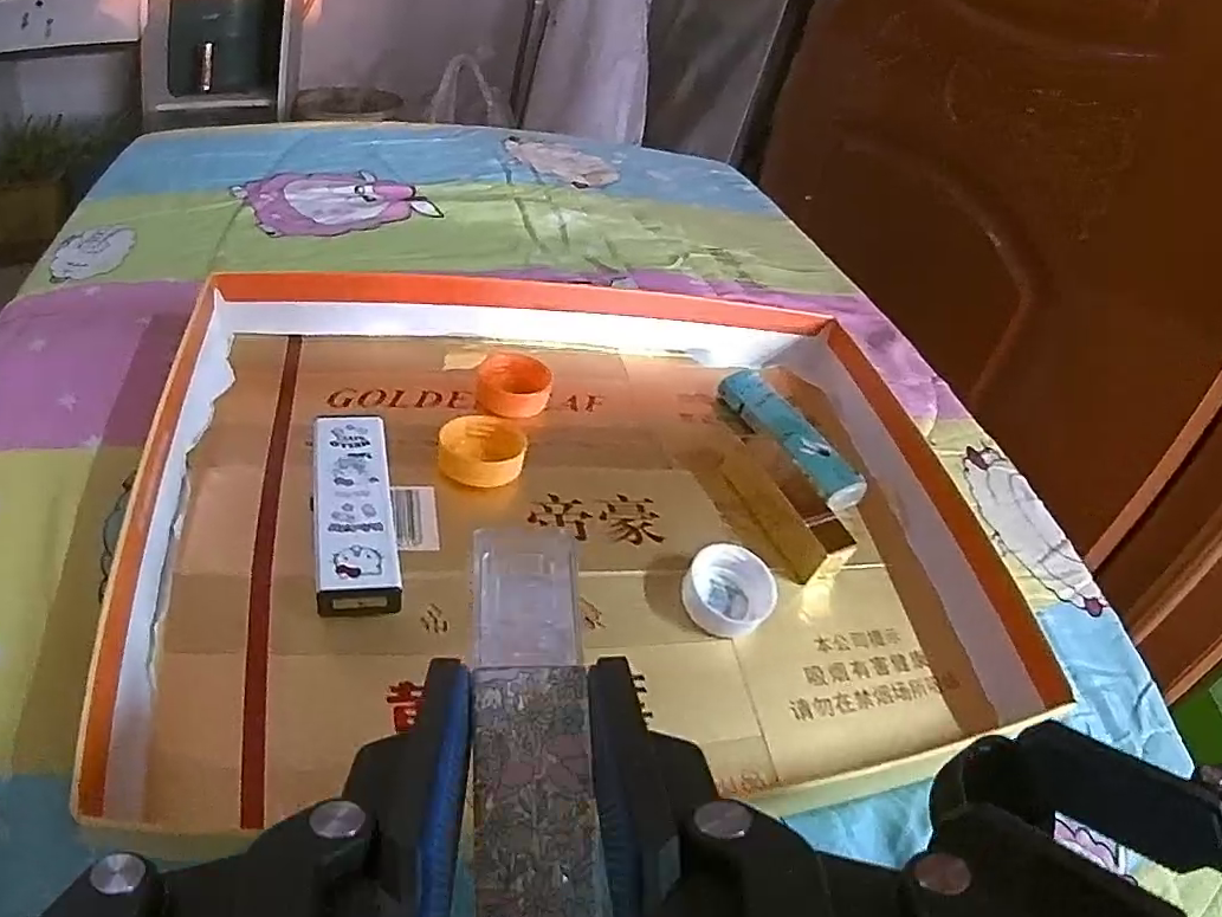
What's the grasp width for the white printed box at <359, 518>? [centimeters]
2.5 cm

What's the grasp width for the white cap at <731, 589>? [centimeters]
3.1 cm

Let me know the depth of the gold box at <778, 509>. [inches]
10.1 in

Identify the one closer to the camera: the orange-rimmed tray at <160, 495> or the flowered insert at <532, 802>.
The flowered insert

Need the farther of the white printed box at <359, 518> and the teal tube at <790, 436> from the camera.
The teal tube

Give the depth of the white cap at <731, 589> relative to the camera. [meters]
0.233 m

